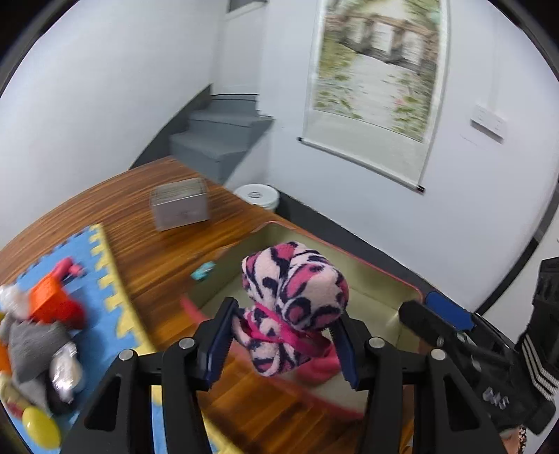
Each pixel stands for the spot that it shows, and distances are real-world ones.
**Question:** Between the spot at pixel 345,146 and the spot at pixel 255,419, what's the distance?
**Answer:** Estimated: 47.2 in.

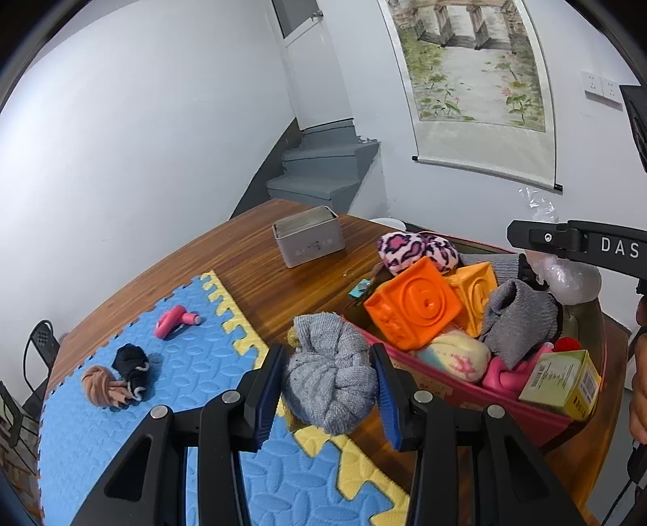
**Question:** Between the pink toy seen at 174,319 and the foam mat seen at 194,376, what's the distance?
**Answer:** Estimated: 4.1 in.

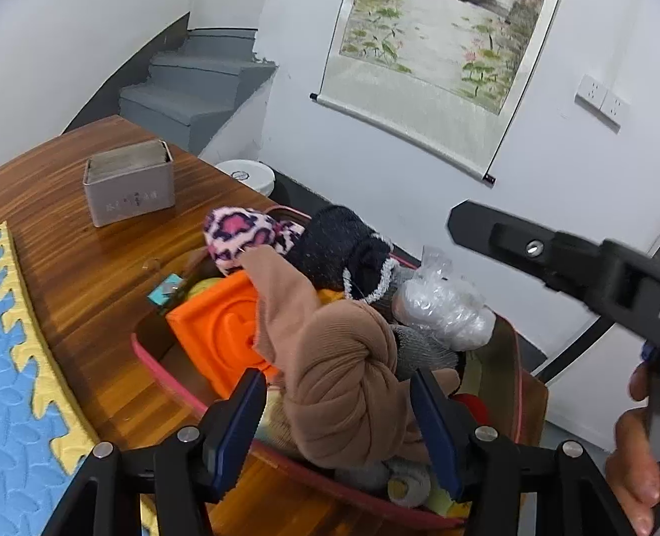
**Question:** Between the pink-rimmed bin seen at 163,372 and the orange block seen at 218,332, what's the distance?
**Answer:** Estimated: 1.8 in.

